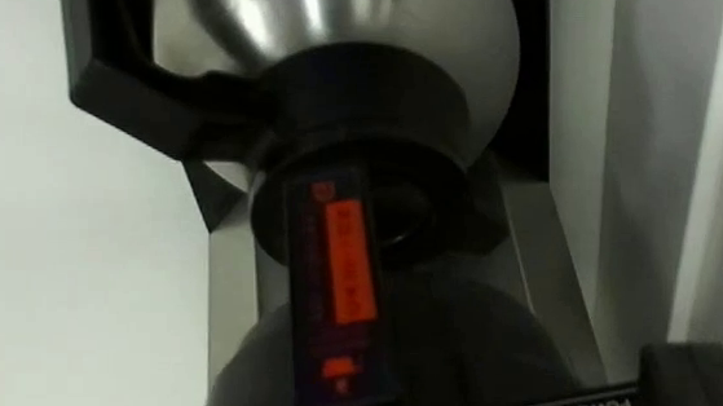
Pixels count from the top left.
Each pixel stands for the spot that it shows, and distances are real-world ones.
Let me check the distance from the spot at pixel column 453, row 87 to the spot at pixel column 560, row 135. Roughly is fine. Tell me briefly.
approx 23 cm
The spot at pixel column 295, row 329 further away than the spot at pixel column 594, row 84?
No.
Am I right that the spot at pixel column 560, row 135 is closer to the camera than the spot at pixel column 453, row 87, or not?
No.
